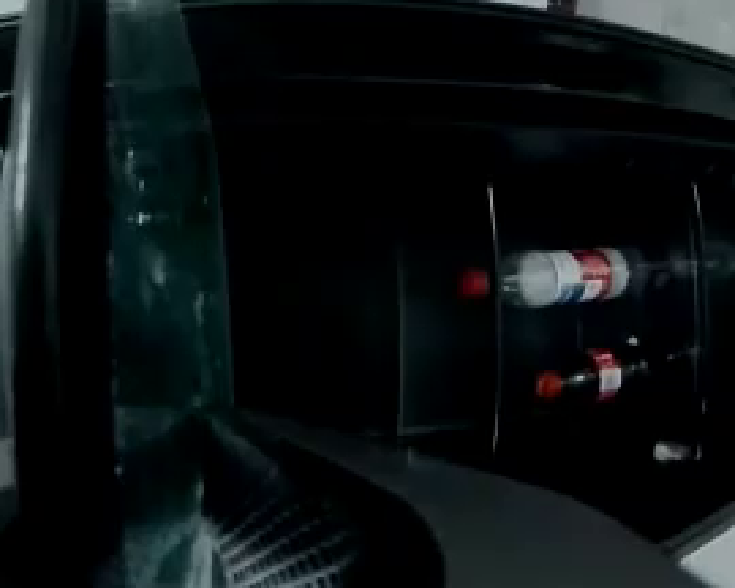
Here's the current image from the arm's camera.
Of the spot at (257, 1) and the shelf located at (450, 355), the more distant from the viewpoint is the shelf located at (450, 355).
The distance between the lens and the spot at (537, 287) is 53.0cm.
Measured from the camera, the closer of the spot at (377, 4) and the spot at (379, 333) is the spot at (377, 4).
Seen from the camera, the spot at (548, 132) lies at a depth of 27.3cm.
